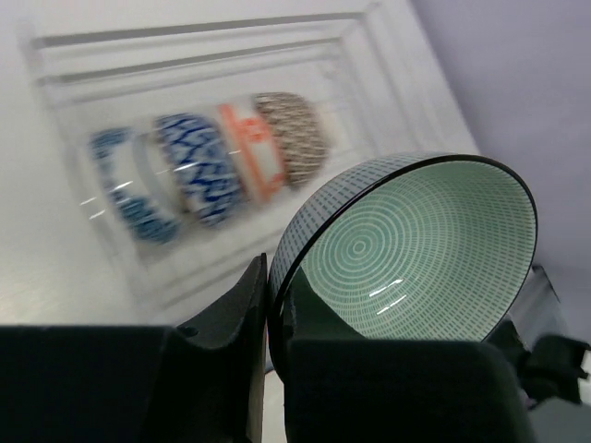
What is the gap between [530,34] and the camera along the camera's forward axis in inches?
25.05

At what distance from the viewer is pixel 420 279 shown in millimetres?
178

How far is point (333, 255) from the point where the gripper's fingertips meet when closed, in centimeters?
3.2

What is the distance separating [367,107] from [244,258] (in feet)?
1.13

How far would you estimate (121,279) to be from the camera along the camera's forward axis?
1.220 feet

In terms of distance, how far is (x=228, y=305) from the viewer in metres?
0.09

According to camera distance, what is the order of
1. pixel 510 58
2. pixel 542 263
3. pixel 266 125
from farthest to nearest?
pixel 542 263 → pixel 510 58 → pixel 266 125

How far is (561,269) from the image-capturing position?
2.472 ft

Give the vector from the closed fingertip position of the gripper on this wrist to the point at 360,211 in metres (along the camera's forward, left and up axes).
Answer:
(0.012, -0.035, 0.023)

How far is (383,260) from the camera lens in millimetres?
178

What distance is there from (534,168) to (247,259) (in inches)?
24.47

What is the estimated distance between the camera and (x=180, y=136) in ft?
0.97

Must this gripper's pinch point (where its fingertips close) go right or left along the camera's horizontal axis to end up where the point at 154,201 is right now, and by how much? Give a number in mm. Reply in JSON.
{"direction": "left", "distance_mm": 103}

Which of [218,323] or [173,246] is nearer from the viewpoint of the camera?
[218,323]

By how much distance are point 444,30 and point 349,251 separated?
29.80 inches

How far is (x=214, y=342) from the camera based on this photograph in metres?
0.07

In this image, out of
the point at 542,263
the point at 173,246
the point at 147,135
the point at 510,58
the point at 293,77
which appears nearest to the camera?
the point at 147,135

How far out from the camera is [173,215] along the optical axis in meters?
0.30

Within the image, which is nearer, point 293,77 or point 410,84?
point 293,77

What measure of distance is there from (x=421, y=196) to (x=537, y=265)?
79.5 centimetres

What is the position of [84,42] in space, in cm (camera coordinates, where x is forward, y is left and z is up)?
(40.2, 23.6, 20.4)

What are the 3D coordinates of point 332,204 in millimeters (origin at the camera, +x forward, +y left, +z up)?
(110, -12, 6)

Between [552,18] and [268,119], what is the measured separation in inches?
23.06

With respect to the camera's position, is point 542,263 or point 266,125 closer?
point 266,125

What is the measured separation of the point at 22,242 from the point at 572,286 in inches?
37.16

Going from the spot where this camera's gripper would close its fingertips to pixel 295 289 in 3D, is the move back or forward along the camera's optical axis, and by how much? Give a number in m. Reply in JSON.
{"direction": "back", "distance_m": 0.043}

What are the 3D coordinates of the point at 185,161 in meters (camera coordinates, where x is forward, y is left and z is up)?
(0.291, 0.088, 0.050)
